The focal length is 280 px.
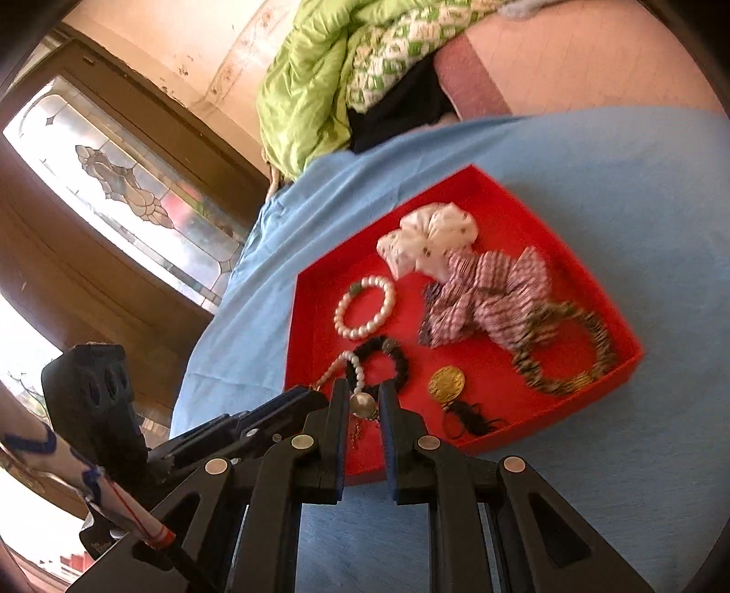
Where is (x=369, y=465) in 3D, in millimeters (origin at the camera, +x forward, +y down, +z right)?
(175, 104, 6)

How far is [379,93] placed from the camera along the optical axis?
414mm

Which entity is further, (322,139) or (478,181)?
(322,139)

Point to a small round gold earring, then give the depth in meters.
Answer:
[362,403], 0.120 meters

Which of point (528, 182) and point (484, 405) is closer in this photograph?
point (484, 405)

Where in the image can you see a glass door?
(122, 182)

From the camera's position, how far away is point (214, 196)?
2.968 ft

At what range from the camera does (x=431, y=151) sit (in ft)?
1.23

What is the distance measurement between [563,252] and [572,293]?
29 mm

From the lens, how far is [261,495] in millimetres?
54

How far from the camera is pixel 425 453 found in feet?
0.24

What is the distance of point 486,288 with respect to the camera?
0.541ft

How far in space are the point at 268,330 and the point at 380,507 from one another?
0.906 feet

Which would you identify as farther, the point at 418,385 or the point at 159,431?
the point at 159,431

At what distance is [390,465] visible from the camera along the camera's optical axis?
0.07 m

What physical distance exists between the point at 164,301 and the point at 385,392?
0.97 metres

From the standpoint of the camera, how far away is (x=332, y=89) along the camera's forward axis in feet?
1.44

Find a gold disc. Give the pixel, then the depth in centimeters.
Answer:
(446, 383), 17.1 centimeters

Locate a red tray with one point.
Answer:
[631, 360]

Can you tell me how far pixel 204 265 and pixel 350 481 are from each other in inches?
38.68

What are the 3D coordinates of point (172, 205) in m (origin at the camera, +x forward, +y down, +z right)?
(0.796, -0.400, -0.681)
